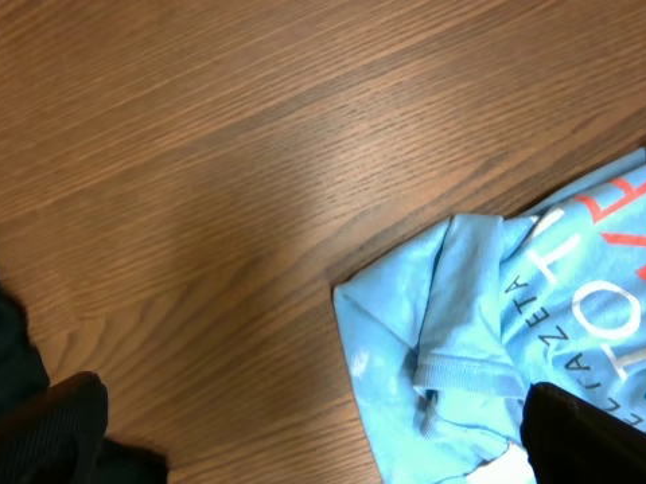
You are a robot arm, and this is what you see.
Advance the TCP 0.08 meters along its approach direction: would it remain short of the blue cloth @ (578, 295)? True or false? true
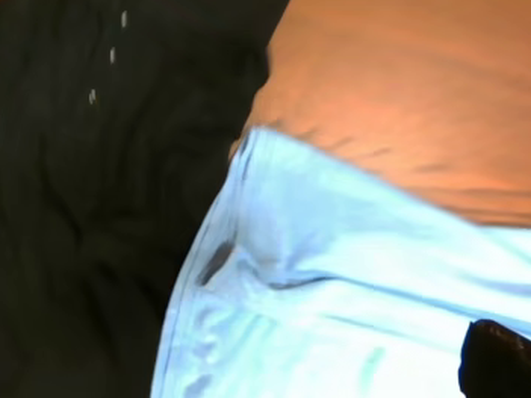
Advance the TCP 0.4 meters along its approach direction: would it remain short of the blue cloth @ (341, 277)? True or false? false
